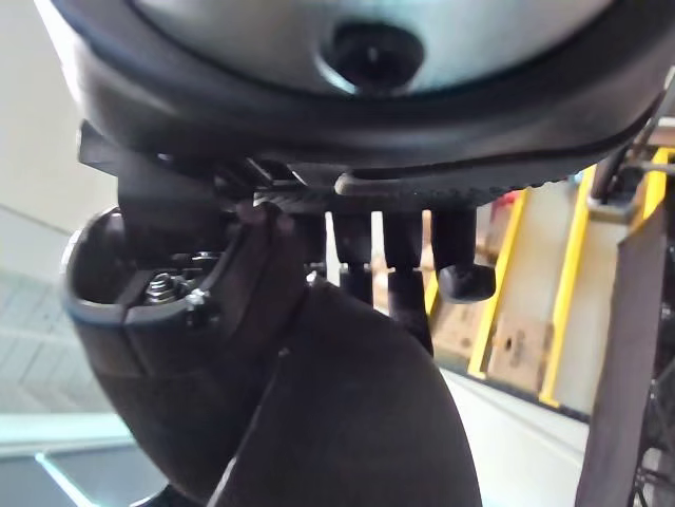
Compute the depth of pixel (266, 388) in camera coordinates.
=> ~0.062 metres
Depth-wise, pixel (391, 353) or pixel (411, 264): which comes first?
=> pixel (391, 353)
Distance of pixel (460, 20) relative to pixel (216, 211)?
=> ~0.049 metres
